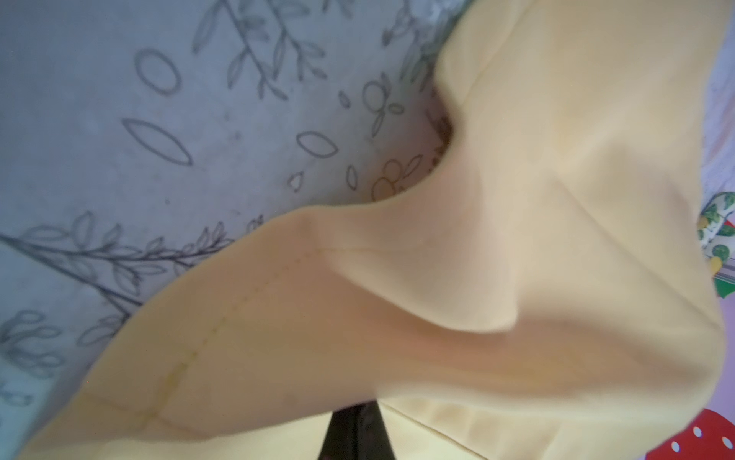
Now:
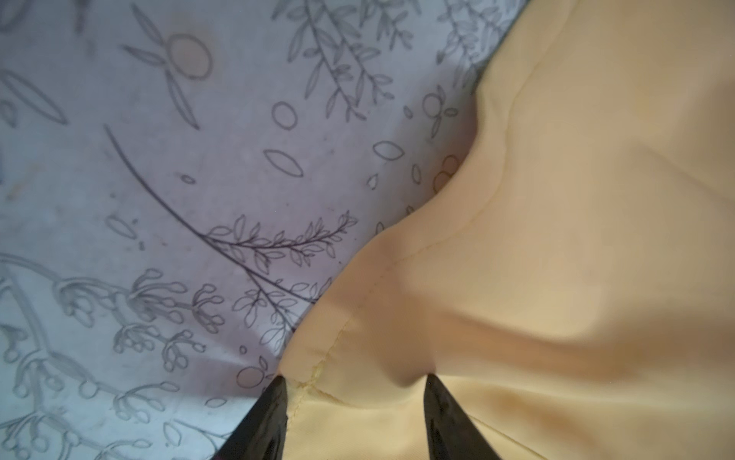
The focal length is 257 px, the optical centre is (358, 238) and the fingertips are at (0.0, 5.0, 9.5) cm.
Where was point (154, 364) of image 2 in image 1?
out of view
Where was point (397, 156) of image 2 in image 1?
[329, 153]
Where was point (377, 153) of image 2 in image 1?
[302, 146]
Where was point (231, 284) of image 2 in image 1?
[72, 310]
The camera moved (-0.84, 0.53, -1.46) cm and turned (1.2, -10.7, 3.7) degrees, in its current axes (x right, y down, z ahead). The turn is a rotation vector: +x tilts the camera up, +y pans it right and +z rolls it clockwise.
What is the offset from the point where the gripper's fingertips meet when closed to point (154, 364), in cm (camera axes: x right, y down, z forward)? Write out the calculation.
Match in image 1: out of view, so can't triangulate
Depth ≈ 7.5 cm
Right of the camera ≈ -6.0 cm
Down from the camera ≈ 3.5 cm
Offset = (right, down, depth) - fingertips = (-6.0, 3.5, 7.5) - (0.0, 5.0, 9.5) = (-6.0, -1.5, -2.0) cm
Between the fingers? no
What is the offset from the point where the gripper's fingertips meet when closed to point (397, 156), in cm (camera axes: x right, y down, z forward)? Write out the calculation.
Match in image 1: (329, 153)
Lens distortion: small
Without the rotation = (329, 153) rotated by (-1.2, 10.7, -3.7) degrees = (372, 160)
Disparity in x = 372 - 397 = -25 px
Pixels from centre = 372 - 358 = 14 px
Depth = (focal length × move right - pixels from centre × move ahead) / disparity = (257 × (-0.84) - 14 × (-1.46)) / (-25) = (-215.88 - (-20.44)) / (-25) = -195.44 / (-25) = 7.8 cm
Right of the camera = (x - centre x) × depth / focal length = (397 - 358) × 7.8 / 257 = 1.2 cm
Down from the camera = (y - centre y) × depth / focal length = (156 - 238) × 7.8 / 257 = -2.5 cm
Offset = (right, down, depth) - fingertips = (1.2, -2.5, 7.8) - (0.0, 5.0, 9.5) = (1.2, -7.5, -1.7) cm
Between the fingers? no
